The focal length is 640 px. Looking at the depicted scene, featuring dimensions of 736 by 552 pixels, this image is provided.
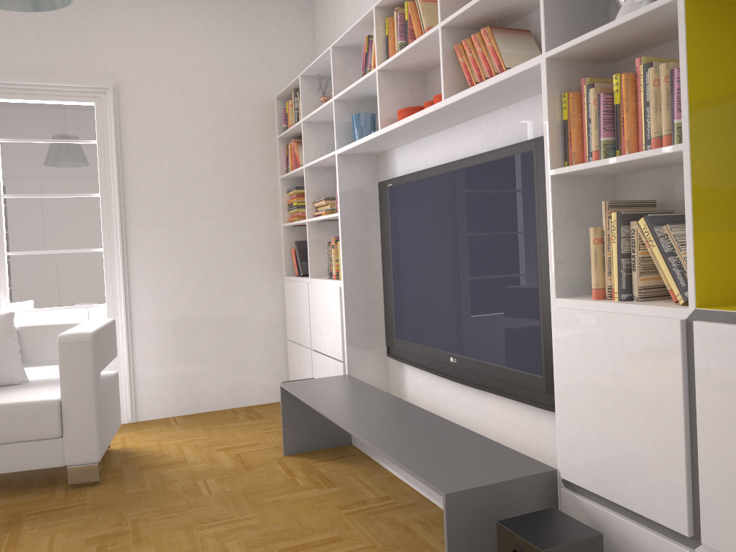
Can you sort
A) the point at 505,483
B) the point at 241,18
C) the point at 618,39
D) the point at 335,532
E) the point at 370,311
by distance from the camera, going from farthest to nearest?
the point at 241,18, the point at 370,311, the point at 335,532, the point at 505,483, the point at 618,39

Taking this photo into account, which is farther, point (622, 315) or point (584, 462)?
point (584, 462)

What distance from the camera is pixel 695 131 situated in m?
1.62

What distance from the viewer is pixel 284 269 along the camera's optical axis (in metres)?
5.20

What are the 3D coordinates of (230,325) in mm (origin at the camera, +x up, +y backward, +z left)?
(-501, -5040, 1088)

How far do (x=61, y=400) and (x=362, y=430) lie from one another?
174 cm

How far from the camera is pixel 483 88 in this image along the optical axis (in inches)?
96.4

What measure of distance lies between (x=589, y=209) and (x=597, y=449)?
0.79 m

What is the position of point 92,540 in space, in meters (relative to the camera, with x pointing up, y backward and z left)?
(-1.21, -2.78, 1.20)

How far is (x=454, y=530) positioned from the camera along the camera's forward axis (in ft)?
6.57

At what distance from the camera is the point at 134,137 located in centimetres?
476

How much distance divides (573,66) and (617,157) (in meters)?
0.48

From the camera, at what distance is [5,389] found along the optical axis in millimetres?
3667

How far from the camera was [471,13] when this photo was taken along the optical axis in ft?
8.44

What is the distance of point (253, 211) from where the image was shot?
511 centimetres

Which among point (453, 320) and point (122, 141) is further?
point (122, 141)

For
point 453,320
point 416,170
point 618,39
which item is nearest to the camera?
point 618,39

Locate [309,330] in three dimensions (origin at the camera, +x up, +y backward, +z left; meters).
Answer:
(-0.49, -4.62, 0.42)

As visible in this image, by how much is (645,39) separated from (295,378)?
3733mm

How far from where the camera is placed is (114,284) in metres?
4.71

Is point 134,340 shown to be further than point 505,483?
Yes

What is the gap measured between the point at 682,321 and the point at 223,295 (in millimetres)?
3895

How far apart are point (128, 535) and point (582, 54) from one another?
268cm
